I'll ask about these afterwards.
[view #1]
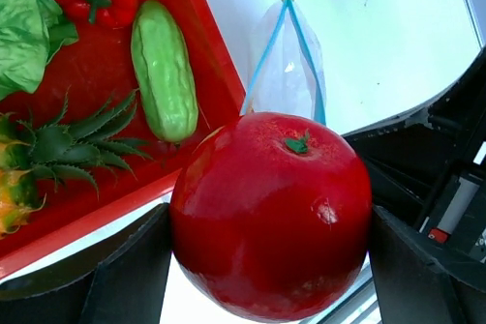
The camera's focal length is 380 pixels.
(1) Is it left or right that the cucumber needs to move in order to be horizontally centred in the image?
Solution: right
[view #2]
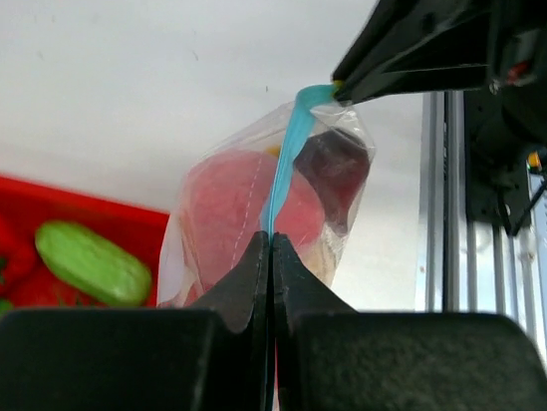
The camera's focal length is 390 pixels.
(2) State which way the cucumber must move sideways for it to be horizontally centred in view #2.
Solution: right
